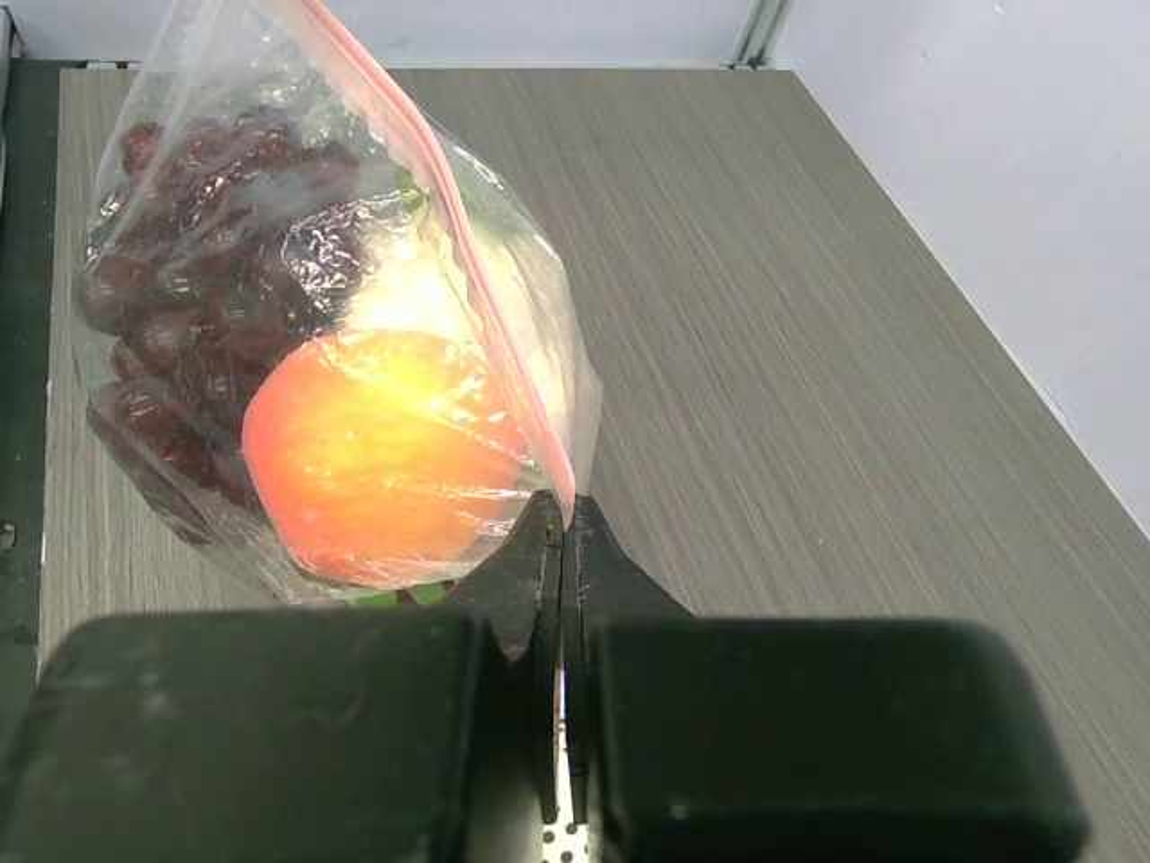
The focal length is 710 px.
Q: Teleop here, how wide is the orange fruit so I can set the jaws?
Options: 7 centimetres | 11 centimetres
A: 7 centimetres
Q: What's the depth of the bag in this frame?
Options: 18 centimetres | 25 centimetres
A: 18 centimetres
